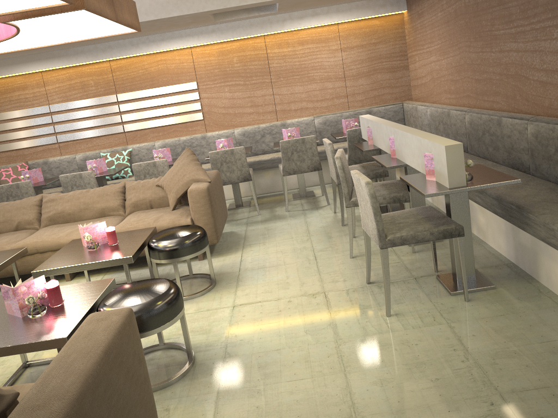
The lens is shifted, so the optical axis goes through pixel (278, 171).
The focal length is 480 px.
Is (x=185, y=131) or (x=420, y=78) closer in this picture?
(x=420, y=78)

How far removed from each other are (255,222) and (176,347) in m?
2.32

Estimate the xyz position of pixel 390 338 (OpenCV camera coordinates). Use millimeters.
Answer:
(561, 845, 2425)

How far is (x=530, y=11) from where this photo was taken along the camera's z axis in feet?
10.8

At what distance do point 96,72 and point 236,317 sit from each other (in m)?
4.54

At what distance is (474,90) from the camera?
14.5 ft

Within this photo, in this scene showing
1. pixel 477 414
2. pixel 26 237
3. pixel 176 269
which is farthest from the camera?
pixel 26 237

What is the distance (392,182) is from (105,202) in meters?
2.54

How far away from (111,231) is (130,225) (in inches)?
23.5

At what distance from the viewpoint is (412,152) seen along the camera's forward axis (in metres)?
3.17

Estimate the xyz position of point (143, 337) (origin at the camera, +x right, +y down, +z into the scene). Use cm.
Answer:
(-63, 78, 225)

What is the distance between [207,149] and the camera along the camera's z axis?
632cm

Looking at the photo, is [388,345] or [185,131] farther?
[185,131]

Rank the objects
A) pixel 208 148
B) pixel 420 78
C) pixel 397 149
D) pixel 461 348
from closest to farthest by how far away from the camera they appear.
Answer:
pixel 461 348 < pixel 397 149 < pixel 420 78 < pixel 208 148

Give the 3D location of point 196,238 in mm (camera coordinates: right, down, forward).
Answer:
(-560, 458, 3292)

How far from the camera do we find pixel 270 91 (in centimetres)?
637

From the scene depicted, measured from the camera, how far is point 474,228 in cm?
363

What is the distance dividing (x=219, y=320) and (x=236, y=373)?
59cm

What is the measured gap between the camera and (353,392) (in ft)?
6.78

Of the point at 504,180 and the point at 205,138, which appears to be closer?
the point at 504,180

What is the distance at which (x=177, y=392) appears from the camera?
2.26m

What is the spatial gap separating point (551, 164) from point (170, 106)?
4682 millimetres

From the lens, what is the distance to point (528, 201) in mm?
2756
